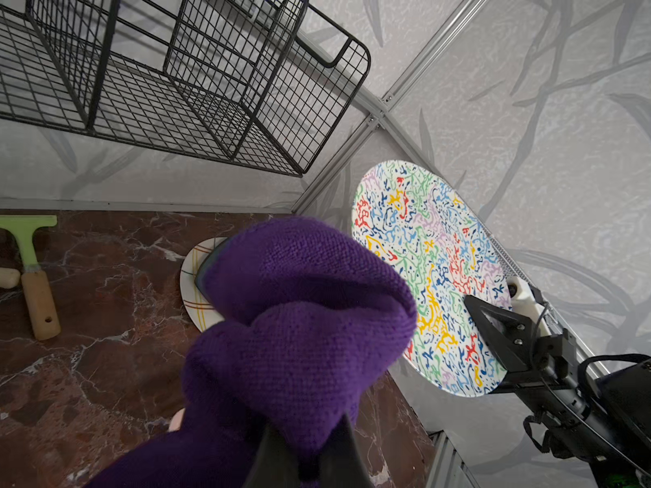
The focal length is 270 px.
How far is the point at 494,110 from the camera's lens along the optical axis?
0.642 m

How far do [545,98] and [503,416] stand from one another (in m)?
0.669

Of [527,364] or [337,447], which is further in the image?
[527,364]

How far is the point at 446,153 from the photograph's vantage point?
2.301ft

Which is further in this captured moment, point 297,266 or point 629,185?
point 629,185

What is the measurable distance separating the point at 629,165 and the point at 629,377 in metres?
0.432

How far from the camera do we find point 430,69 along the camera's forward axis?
701 millimetres

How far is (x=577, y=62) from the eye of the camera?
56.6cm

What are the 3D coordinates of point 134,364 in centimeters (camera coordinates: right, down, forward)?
(-26.3, 15.5, 35.8)

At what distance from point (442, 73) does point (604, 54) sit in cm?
28.3

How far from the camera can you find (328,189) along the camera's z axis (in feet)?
2.893

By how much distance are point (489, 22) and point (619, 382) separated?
2.247 feet

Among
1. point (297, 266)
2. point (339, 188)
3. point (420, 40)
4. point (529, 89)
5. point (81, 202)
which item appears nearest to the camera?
point (297, 266)

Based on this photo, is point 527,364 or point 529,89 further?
point 529,89

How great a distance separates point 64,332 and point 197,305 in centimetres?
17.8

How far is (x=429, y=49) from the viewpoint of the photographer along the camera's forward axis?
67.6 centimetres

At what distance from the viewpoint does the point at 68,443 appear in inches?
10.92

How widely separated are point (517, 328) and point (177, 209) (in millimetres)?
607

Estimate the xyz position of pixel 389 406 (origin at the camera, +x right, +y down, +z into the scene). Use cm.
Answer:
(14.9, 36.4, 66.6)

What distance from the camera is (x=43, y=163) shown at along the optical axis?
37.3 cm

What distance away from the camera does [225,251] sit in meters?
0.089

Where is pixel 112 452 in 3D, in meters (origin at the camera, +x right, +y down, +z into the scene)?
(-0.245, 0.224, 0.298)

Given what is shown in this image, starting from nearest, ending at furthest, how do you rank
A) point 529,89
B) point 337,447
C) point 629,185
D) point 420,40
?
1. point 337,447
2. point 629,185
3. point 529,89
4. point 420,40
